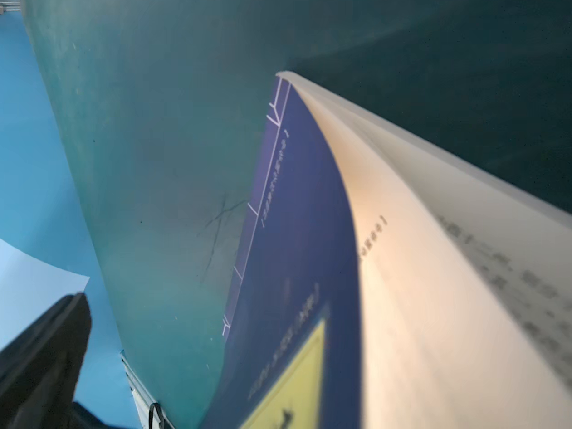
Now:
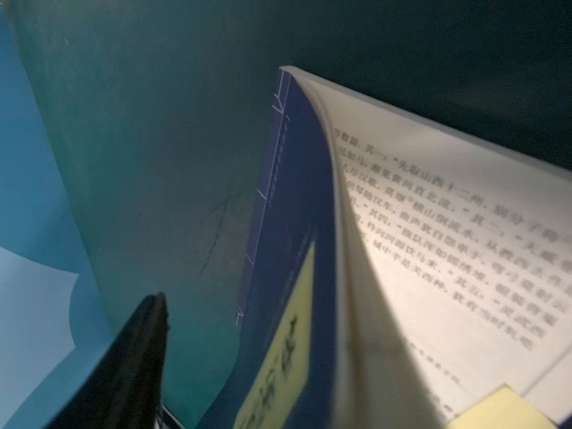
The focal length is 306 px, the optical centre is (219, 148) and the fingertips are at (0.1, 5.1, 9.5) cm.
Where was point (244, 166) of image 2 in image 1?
[238, 177]
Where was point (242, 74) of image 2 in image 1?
[234, 77]
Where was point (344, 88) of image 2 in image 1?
[345, 101]
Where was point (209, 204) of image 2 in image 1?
[205, 216]
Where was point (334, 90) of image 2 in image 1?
[336, 104]
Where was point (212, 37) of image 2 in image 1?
[203, 37]
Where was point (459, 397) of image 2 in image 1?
out of view
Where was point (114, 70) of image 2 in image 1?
[115, 73]
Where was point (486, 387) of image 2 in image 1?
out of view
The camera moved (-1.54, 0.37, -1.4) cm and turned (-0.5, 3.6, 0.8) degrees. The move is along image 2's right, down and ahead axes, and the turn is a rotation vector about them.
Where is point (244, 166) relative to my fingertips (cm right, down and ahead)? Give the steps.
Match in image 1: (238, 177)
Lens distortion: small
Without the rotation = (238, 177) rotated by (0.5, -3.6, -0.8) degrees = (219, 174)
Shift in x = 219 - 244 = -25 px
Pixels from centre = 219 - 219 = 0 px
Depth = (focal length × move right - pixels from centre × move ahead) / shift = (306 × (-1.54) - 0 × (-1.4)) / (-25) = (-471.24 - 0) / (-25) = -471.24 / (-25) = 18.8 cm
Right of the camera = (x - centre x) × depth / focal length = (244 - 219) × 18.8 / 306 = 1.5 cm
Down from the camera = (y - centre y) × depth / focal length = (166 - 148) × 18.8 / 306 = 1.1 cm
From the fingertips = (right, down, depth) - fingertips = (1.5, 1.1, 18.8) - (0.1, 5.1, 9.5) = (1.4, -4.0, 9.3) cm
Between the fingers? no
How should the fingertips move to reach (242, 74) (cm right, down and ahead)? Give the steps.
Match in image 1: (234, 77)
Lens distortion: small
Without the rotation = (234, 77) rotated by (0.5, -3.6, -0.8) degrees = (214, 74)
Shift in x = 214 - 242 = -28 px
Pixels from centre = 214 - 219 = -5 px
Depth = (focal length × move right - pixels from centre × move ahead) / shift = (306 × (-1.54) - (-5) × (-1.4)) / (-28) = (-471.24 - 7) / (-28) = -478.24 / (-28) = 17.1 cm
Right of the camera ≈ 1.3 cm
Down from the camera ≈ -3.9 cm
From the fingertips = (right, down, depth) - fingertips = (1.3, -3.9, 17.1) - (0.1, 5.1, 9.5) = (1.2, -9.0, 7.6) cm
Between the fingers? no
